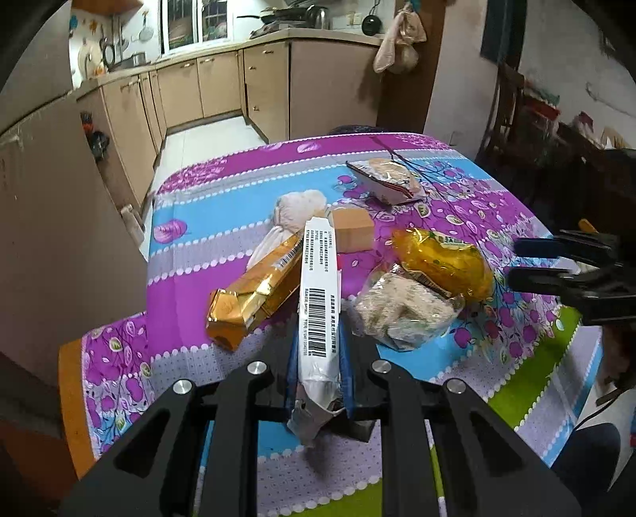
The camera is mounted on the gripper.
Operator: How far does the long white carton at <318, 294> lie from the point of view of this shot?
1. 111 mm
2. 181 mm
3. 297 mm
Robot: 1
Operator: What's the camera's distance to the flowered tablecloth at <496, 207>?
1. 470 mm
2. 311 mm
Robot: 2
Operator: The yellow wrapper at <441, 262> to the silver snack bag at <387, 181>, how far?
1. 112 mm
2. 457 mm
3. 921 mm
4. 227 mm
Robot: 1
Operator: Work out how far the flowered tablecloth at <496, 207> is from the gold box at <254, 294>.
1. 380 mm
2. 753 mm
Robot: 1
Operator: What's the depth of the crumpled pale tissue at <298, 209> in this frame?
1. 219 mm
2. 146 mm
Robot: 1
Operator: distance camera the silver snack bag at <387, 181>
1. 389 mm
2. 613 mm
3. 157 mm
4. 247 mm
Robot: 4
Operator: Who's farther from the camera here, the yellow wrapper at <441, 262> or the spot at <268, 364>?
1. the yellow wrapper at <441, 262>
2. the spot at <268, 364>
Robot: 1
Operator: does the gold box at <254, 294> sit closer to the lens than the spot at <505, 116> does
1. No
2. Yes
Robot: 2
